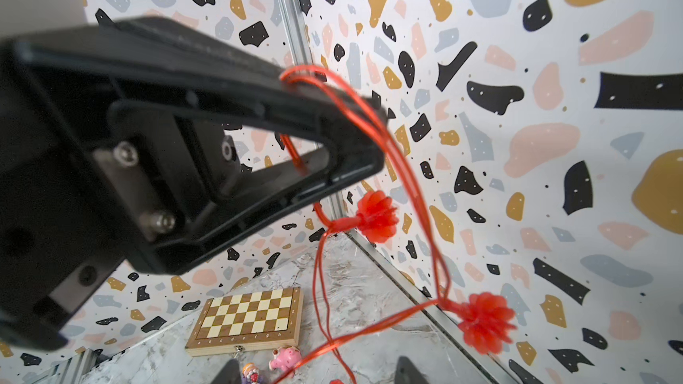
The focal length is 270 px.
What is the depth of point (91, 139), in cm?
6.0
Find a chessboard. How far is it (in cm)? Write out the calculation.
Location: (254, 321)
Edges: (240, 294), (246, 349)
Size in the image = sqrt((246 - 240)^2 + (349 - 294)^2) = 55 px
True size: about 12.5 cm
Depth = focal length * true size / size in the image = 270 * 12.5 / 55 = 61.4 cm
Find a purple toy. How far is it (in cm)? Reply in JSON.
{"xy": [251, 375], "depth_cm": 46.8}
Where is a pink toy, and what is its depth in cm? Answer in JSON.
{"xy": [286, 356], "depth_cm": 48.4}
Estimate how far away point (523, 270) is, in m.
0.326
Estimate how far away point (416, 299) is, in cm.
55.2
